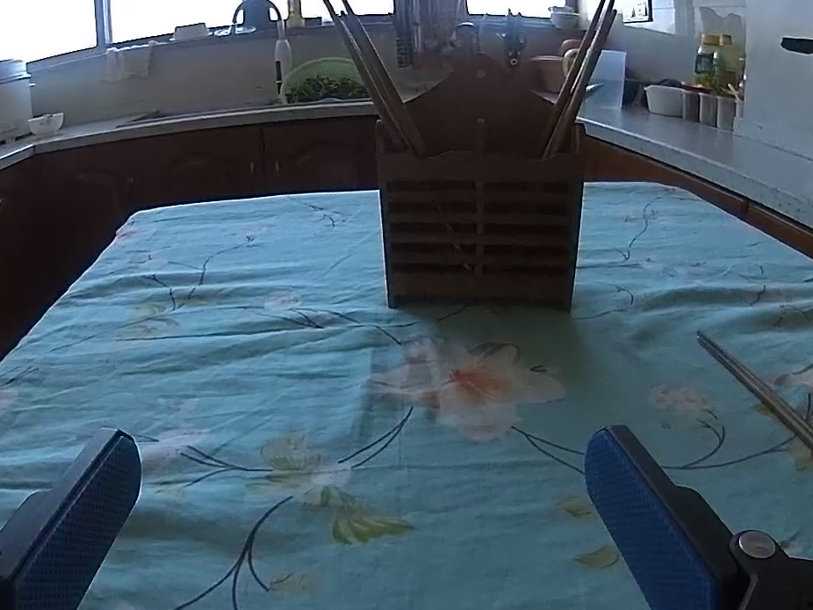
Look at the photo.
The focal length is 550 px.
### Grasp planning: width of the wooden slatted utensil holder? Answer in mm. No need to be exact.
Approx. 143 millimetres

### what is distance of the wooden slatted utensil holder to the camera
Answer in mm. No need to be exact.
Approx. 372 millimetres

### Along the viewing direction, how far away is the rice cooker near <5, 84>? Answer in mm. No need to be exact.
Approx. 1326 millimetres

